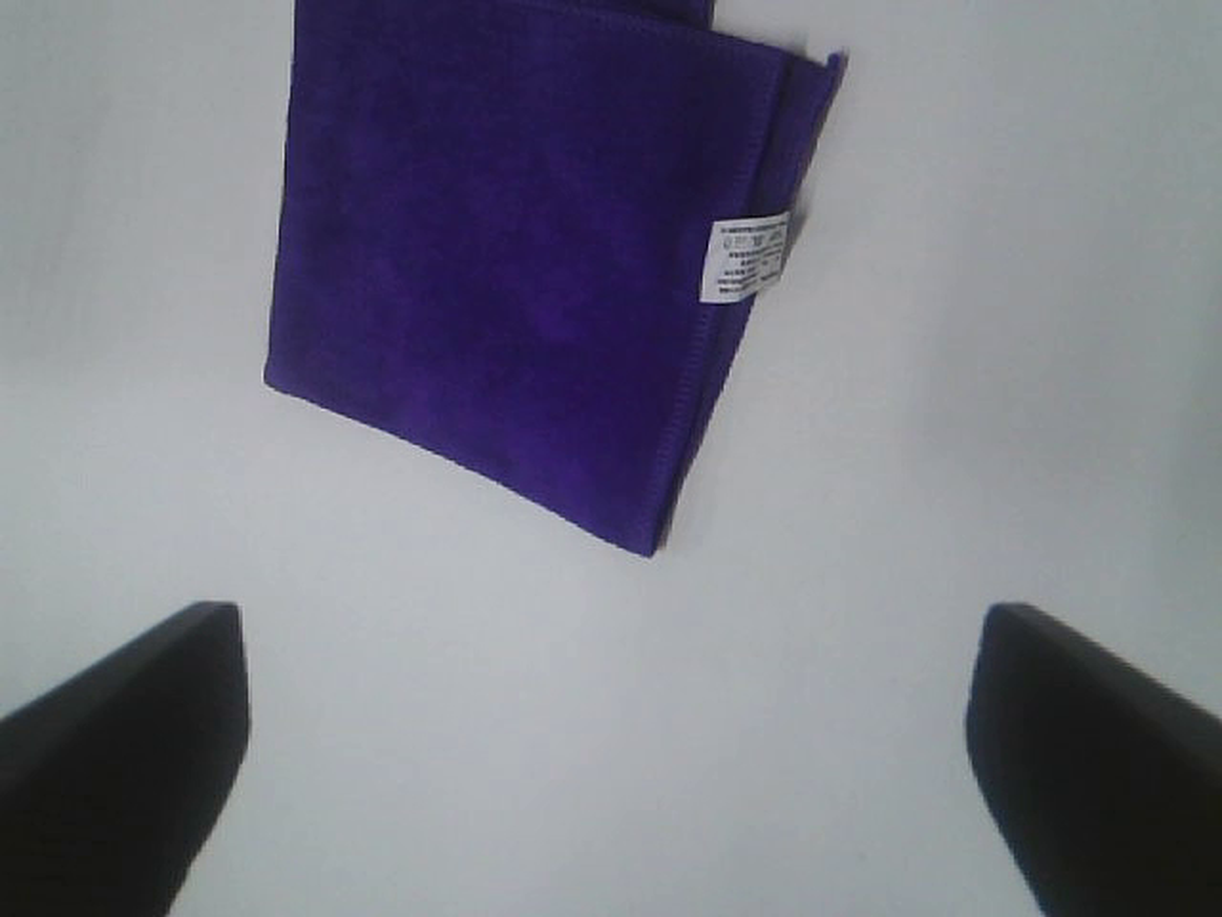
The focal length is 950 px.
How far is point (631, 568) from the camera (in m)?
0.329
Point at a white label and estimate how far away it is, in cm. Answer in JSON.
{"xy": [745, 258], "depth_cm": 28.6}
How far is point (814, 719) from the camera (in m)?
0.307
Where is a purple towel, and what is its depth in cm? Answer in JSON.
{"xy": [510, 170], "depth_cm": 32.5}
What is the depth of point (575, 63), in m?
0.310
